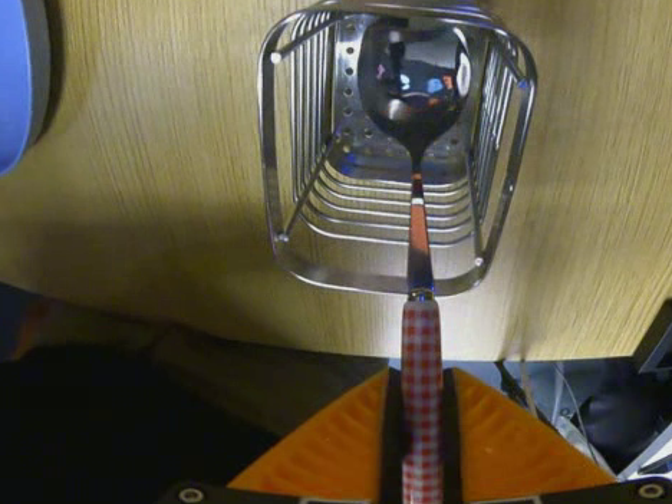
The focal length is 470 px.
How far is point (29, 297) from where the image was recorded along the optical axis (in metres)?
0.448

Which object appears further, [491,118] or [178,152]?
[178,152]

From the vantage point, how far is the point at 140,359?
0.381 meters

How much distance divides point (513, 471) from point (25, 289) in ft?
1.742

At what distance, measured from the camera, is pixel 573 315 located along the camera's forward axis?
0.292 meters

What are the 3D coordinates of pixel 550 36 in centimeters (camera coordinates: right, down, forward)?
(9.3, -10.9, 17.2)

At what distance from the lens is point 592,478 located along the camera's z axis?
3.20 inches

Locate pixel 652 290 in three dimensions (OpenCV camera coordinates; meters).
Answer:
(0.208, 0.038, 0.264)

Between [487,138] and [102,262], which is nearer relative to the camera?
[487,138]

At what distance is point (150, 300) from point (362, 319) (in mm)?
185

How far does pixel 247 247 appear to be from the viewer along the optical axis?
0.306 metres

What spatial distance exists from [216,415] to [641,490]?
0.326 m

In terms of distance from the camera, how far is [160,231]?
0.316 metres

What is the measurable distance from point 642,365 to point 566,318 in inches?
3.50

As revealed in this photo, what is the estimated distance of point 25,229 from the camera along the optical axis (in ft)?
1.207

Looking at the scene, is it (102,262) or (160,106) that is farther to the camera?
(102,262)

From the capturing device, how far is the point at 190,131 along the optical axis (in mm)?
252
